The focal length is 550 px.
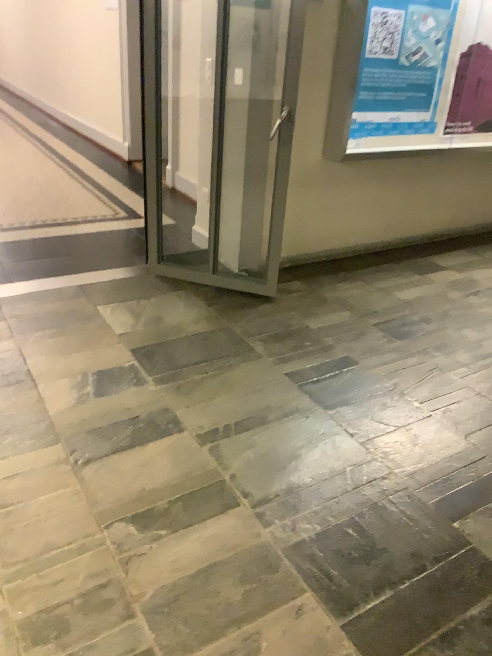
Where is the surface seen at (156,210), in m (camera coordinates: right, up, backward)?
(-0.59, 0.73, -3.60)

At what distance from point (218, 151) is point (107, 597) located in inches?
91.1

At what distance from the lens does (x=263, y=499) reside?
188cm

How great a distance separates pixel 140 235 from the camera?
12.4 ft

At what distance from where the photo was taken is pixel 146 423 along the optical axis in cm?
220

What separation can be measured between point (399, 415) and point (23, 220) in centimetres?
319

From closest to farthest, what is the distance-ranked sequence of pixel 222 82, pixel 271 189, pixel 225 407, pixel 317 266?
pixel 225 407, pixel 222 82, pixel 271 189, pixel 317 266

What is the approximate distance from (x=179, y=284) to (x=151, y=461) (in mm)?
1582

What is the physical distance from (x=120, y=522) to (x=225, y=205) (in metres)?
2.14

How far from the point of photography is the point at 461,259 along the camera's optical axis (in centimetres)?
420

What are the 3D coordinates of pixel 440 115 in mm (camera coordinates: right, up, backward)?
(1412, 1482, -3934)

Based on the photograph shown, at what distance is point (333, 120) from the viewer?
11.1 feet

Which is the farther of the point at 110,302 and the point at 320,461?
the point at 110,302

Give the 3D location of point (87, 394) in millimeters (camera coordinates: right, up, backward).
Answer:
(-675, -315, -2332)

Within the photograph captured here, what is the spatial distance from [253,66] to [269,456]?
220cm

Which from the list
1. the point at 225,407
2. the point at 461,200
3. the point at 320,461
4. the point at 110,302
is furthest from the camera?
the point at 461,200

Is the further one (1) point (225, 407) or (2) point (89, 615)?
(1) point (225, 407)

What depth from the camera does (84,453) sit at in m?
2.02

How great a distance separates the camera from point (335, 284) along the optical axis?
362 centimetres

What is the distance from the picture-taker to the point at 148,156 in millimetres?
3455

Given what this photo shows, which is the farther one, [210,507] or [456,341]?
[456,341]

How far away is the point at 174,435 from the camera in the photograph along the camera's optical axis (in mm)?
2143

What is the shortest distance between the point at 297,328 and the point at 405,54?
6.52 feet
